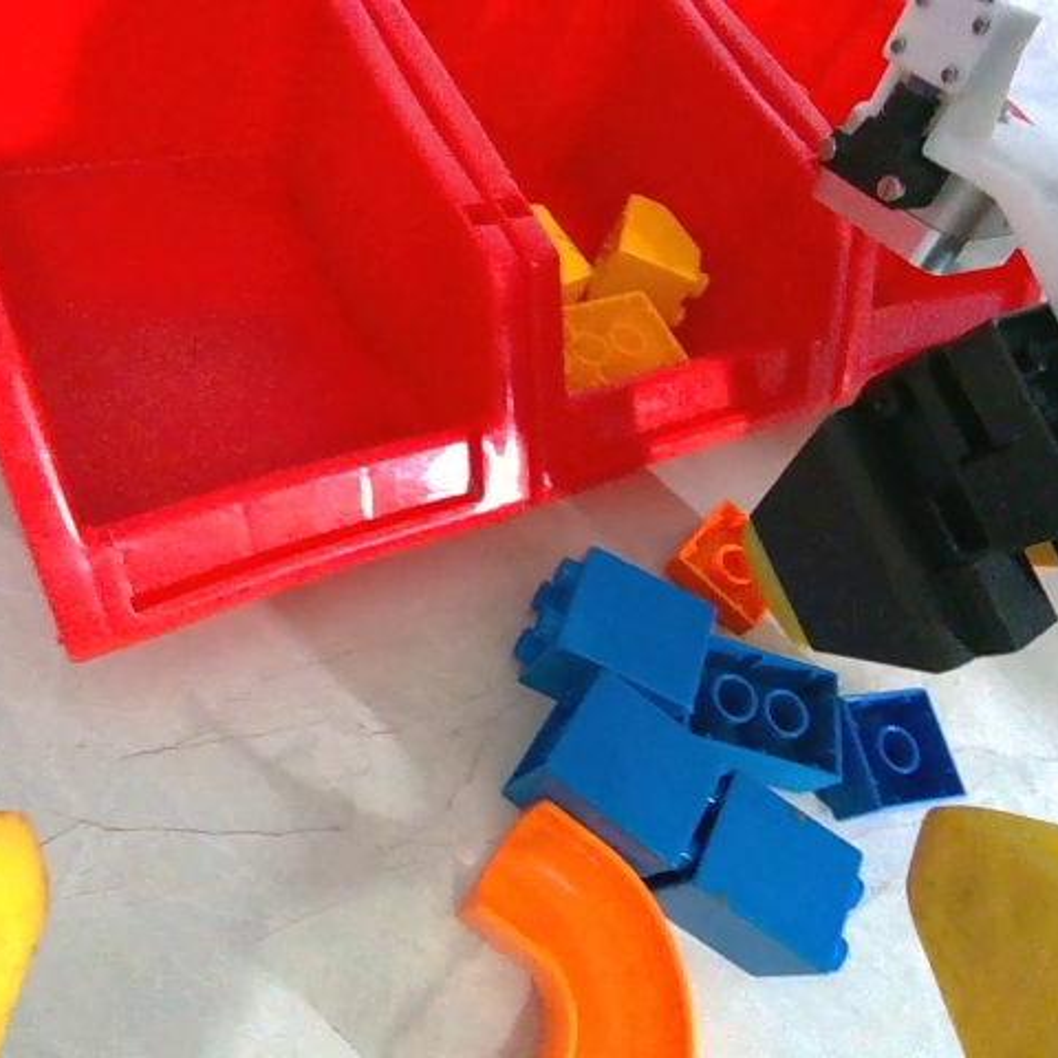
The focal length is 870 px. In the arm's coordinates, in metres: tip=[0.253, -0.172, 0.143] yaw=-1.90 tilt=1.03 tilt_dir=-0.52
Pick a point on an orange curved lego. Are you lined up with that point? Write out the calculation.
Orange curved lego: pixel (556, 902)
Going straight down, the gripper lands at: (302, 960)
Error right in the picture ≈ 0.057 m
Error up in the picture ≈ 0.013 m
Picture right, in the arm's axes = (cos(yaw), sin(yaw)) = (cos(-1.90), sin(-1.90)) = (-0.323, -0.946)
Picture up, in the arm's axes = (-sin(yaw), cos(yaw)) = (0.946, -0.323)
Move = error right × picture right + error up × picture up = 0.057 × (-0.323, -0.946) + 0.013 × (0.946, -0.323) = (-0.006, -0.058) m
New position = tip + move = (0.253, -0.172) + (-0.006, -0.058) = (0.247, -0.230) m
Length of the move = √((-0.006)² + (-0.058)²) = 0.058 m
Lined up (within 0.02 m)? 0.058 ≥ 0.02, so no
